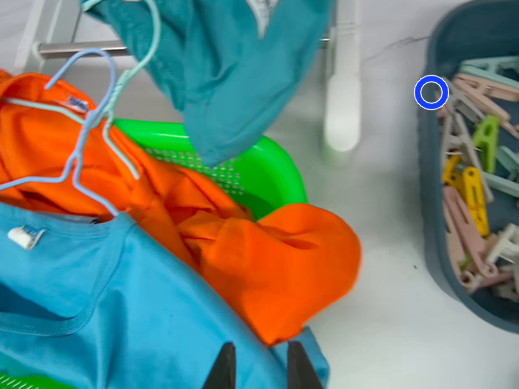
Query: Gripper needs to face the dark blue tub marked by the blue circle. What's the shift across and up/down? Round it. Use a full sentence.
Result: To center the dark blue tub marked by the blue circle on the tool axis, the gripper moves 14 centimetres right and 6 centimetres up.
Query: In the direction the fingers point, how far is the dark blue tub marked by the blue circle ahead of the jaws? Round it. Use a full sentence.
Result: The approach-axis offset between the TCP and the dark blue tub marked by the blue circle is 17 centimetres.
